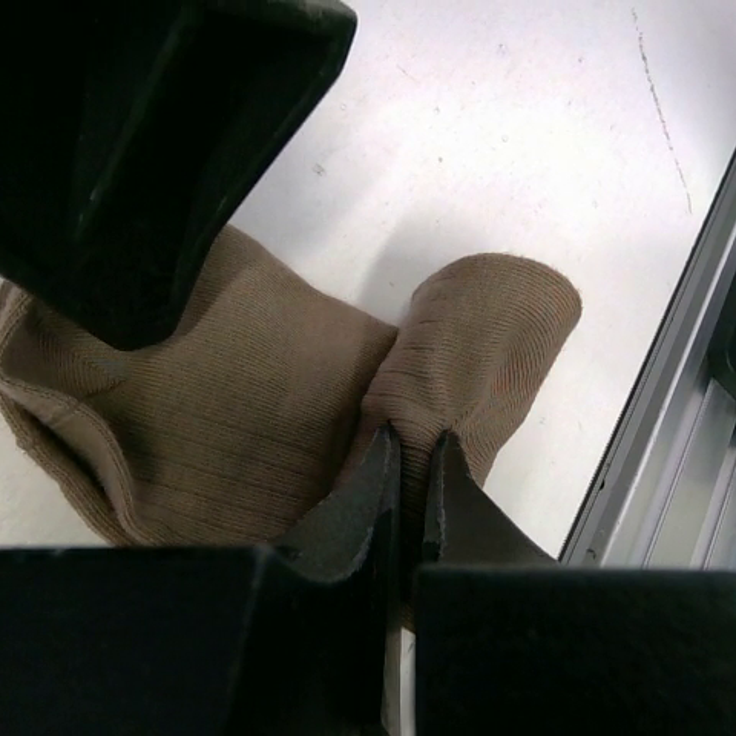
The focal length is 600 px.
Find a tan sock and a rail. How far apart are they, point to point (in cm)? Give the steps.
Tan sock: at (267, 399), depth ≈ 14.8 cm
Rail: at (681, 353), depth ≈ 25.1 cm
Gap in the image plane ≈ 14.3 cm
Depth gap = 25.1 - 14.8 = 10.3 cm
Distance = sqrt(gap in the image plane^2 + depth gap^2) = sqrt(14.3^2 + 10.3^2) = 17.6 cm
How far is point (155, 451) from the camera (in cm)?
13.5
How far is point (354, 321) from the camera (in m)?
0.169
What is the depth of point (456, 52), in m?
0.219
